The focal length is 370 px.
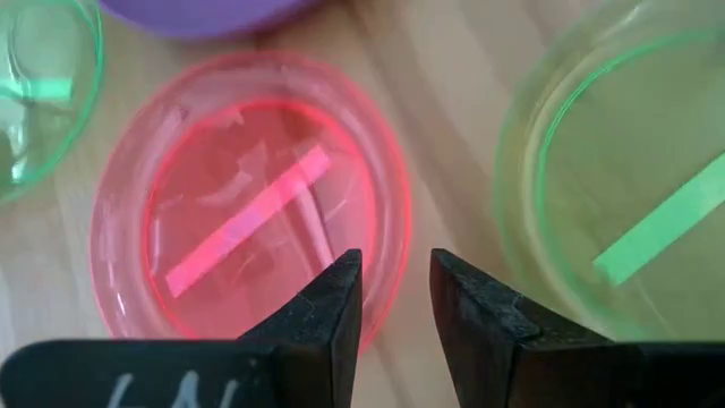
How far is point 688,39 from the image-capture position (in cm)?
13.5

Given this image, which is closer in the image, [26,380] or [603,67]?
[26,380]

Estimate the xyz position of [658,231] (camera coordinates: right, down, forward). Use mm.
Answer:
(104, 9, 128)

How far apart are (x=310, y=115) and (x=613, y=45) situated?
12.7 cm

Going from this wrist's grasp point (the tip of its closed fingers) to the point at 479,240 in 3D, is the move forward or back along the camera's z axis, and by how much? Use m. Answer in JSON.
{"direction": "forward", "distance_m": 0.034}

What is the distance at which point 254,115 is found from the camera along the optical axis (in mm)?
177

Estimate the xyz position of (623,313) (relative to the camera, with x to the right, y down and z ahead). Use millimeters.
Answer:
(90, 37, 127)

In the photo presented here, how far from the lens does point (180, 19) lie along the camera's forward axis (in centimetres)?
18.9

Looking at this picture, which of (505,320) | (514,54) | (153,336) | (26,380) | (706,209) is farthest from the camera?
(153,336)

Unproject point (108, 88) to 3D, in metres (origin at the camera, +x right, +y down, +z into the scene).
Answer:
(-0.145, -0.067, 0.204)

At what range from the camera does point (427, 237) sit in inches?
5.83

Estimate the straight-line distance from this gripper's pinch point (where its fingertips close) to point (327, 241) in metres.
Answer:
0.055

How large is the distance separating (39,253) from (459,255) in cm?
22.2

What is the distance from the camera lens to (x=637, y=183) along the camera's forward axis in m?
0.133

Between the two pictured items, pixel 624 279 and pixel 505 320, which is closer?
pixel 505 320

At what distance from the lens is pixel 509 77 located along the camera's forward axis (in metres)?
0.150

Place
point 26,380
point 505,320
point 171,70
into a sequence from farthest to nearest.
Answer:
point 171,70, point 505,320, point 26,380

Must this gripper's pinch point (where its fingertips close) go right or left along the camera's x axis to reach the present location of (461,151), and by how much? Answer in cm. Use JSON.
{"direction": "right", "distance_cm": 2.9}

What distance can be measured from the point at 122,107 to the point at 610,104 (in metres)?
0.235

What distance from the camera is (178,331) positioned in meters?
0.169

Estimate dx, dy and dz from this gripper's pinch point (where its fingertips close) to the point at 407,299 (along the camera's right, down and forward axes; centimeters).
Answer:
(0.7, 1.8, 3.7)

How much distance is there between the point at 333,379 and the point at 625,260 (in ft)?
0.390

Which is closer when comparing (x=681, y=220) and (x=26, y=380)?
(x=26, y=380)

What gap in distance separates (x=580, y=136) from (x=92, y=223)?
0.236 metres

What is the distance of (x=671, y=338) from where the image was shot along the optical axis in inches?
4.84

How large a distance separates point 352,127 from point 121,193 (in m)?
0.128

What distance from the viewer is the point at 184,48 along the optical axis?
0.640ft
